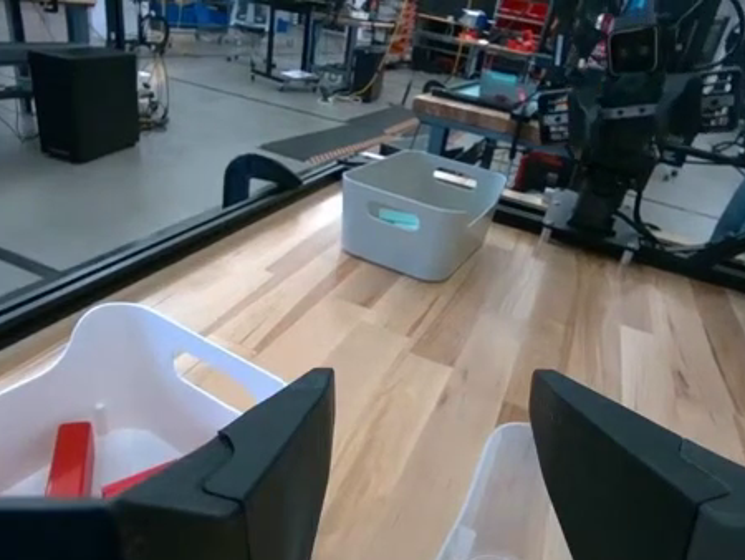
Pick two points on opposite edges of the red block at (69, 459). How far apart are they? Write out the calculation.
True span ~ 1.8 cm
Endpoints: (53, 458), (93, 462)
Span in the image = sqrt((93 - 53)**2 + (462 - 458)**2) = 40 px
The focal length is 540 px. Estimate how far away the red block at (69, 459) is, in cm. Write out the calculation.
Depth = focal length * true span / span in the image = 540 * 1.8 / 40 = 24.3 cm
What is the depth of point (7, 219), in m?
2.407
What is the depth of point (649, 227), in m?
0.739
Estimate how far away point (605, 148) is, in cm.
66.6
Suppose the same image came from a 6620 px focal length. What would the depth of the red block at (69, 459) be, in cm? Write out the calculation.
Depth = focal length * true span / span in the image = 6620 * 1.8 / 40 = 297.9 cm
